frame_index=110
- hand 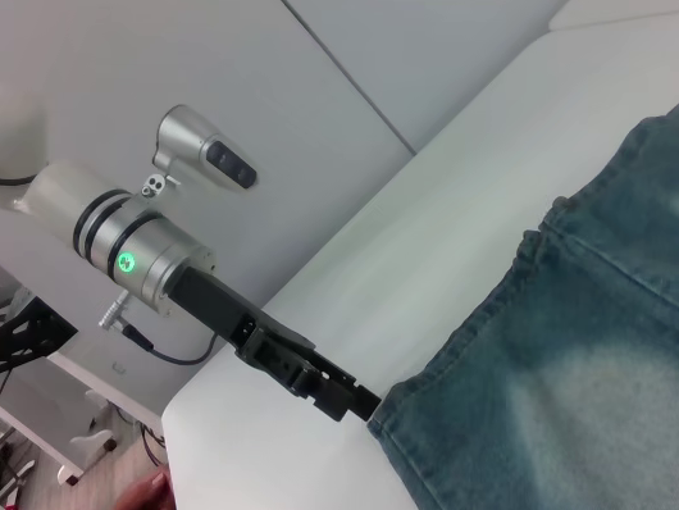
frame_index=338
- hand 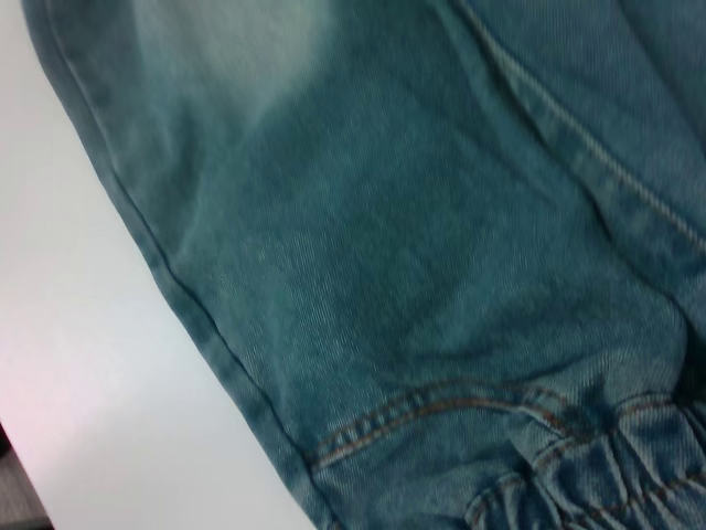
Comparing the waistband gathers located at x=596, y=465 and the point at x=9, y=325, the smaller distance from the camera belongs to the waistband gathers located at x=596, y=465.
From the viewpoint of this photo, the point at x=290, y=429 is 27 cm away.
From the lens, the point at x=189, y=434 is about 29 cm away.
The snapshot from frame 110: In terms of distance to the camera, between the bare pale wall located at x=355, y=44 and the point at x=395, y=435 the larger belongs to the bare pale wall located at x=355, y=44.
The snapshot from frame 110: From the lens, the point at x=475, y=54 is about 88 cm away.
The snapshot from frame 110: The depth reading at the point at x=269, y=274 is 87 cm.
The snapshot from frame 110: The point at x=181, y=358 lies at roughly 85 cm from the camera.
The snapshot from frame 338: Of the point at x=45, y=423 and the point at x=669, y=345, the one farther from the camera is the point at x=45, y=423.
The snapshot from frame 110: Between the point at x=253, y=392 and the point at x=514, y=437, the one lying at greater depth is the point at x=253, y=392.
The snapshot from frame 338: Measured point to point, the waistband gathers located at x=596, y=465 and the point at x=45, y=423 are 24 cm apart.
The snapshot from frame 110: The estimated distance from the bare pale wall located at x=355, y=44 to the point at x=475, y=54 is 14 cm.
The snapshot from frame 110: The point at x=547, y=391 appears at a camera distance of 43 cm.
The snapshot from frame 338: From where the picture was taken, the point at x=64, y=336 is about 32 cm away.
